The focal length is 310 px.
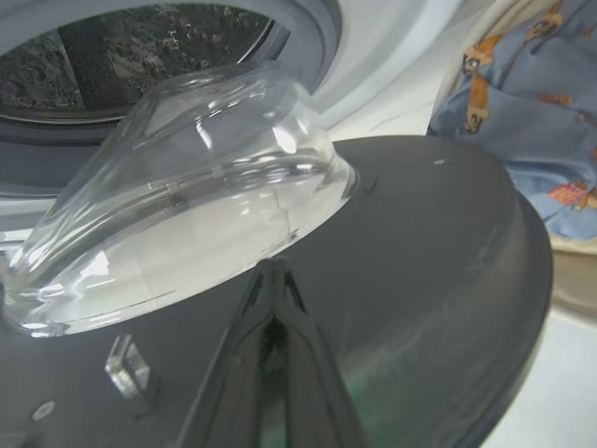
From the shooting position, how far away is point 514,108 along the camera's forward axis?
0.866ft

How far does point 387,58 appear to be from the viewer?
292mm

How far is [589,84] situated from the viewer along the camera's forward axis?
23.3 centimetres

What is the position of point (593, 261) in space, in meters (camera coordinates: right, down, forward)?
(0.258, 0.033, 0.279)

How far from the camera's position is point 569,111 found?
0.24m

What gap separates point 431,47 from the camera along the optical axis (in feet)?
0.90

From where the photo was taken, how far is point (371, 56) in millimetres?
283

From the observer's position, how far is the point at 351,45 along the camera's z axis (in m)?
0.25

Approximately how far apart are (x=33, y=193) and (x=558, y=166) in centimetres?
48.7

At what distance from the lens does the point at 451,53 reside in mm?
277

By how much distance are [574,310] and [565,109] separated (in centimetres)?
17.8

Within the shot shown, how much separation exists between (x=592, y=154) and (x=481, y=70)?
11.0cm

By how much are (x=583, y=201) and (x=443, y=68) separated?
0.537ft

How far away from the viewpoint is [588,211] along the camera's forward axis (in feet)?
0.83

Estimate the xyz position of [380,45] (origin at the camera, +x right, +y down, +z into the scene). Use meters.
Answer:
(0.070, -0.153, 0.267)

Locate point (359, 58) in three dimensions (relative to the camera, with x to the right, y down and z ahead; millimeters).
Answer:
(55, -149, 280)
